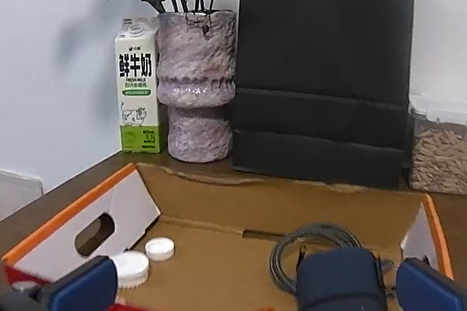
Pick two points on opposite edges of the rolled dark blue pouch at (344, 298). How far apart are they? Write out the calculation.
Actual span ≈ 7.1 cm
Endpoints: (296, 302), (386, 295)
Span in pixels = √((386 − 296)² + (302 − 295)²) = 90 px
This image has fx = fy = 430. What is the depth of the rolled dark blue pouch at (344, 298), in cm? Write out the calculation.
Depth = focal length × actual span / span in pixels = 430 × 7.1 / 90 = 33.9 cm
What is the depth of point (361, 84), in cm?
57.3
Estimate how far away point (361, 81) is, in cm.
57.2
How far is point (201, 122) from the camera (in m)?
0.678
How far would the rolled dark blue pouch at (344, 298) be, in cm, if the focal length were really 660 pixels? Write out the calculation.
Depth = focal length × actual span / span in pixels = 660 × 7.1 / 90 = 52.1 cm
